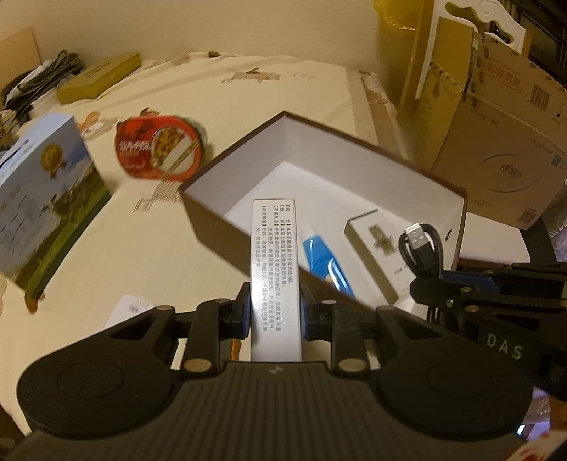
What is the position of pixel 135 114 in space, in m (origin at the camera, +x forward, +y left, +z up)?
(0.699, 0.441, 0.351)

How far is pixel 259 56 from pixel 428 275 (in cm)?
108.6

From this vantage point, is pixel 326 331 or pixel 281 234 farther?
pixel 281 234

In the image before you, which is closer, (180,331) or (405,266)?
(180,331)

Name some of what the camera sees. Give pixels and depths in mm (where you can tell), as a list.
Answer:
- cable (423, 248)
- blue-and-green picture box (46, 202)
- long white printed carton (274, 255): 143 mm
- cream tablecloth (149, 233): 427 mm
- flat yellow box (99, 76): 816 mm
- open white-lined box (226, 177): 405 mm

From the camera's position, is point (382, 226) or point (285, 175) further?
point (285, 175)

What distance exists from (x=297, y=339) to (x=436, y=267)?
0.349ft

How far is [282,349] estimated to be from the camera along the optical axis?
120mm

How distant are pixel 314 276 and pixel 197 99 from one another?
0.707 m

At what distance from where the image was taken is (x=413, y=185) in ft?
1.254

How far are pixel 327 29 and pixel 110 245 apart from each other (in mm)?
1025

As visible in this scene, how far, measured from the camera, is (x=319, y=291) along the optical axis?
10.25 inches

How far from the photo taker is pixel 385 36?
763 mm

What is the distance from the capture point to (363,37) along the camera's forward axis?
2.619ft

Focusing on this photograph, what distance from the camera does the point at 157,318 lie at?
0.084m

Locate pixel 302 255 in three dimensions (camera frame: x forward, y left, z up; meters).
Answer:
(0.390, -0.041, -0.044)

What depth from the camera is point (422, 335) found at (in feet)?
0.240

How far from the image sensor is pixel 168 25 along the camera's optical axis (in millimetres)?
873
